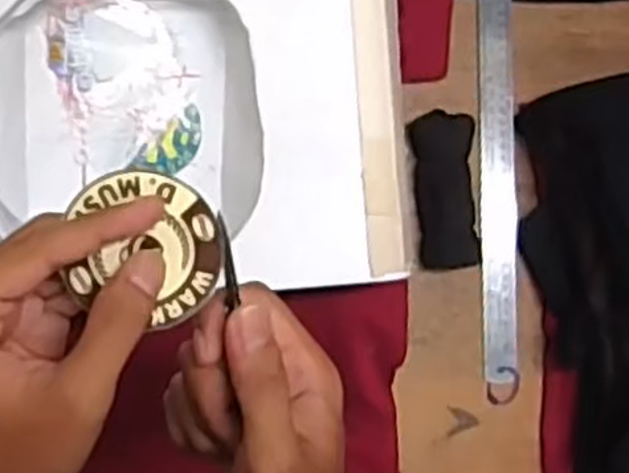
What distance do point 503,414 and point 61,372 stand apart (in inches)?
20.45

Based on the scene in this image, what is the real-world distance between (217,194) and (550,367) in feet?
1.18

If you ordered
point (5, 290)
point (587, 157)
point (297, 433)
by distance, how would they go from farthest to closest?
1. point (587, 157)
2. point (297, 433)
3. point (5, 290)

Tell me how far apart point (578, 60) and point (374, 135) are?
0.991ft

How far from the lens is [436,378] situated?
2.516 ft

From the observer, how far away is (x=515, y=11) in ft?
2.64

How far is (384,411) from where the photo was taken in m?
0.73

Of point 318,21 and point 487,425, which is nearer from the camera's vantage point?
point 318,21

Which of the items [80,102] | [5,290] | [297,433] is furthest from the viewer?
[80,102]

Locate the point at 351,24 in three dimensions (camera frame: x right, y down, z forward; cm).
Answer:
(2.3, -13.5, 60.4)

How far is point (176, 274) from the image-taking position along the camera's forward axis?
0.36 m

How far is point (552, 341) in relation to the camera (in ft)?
2.57

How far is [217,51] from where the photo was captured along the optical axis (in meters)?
0.58

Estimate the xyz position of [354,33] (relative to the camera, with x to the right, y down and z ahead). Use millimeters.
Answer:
(25, -129, 604)

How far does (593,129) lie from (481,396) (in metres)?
0.23

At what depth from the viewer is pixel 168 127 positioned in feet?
1.88

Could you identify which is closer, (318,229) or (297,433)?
(297,433)

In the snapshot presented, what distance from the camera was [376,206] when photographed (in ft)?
1.98

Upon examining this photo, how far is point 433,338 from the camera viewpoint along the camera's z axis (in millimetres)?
767

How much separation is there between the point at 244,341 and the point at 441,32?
1.595 ft

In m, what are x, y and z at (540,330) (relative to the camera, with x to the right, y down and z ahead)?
(0.192, 0.081, 0.788)

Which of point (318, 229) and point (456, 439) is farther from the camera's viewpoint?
point (456, 439)

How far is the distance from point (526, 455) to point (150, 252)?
1.697 feet
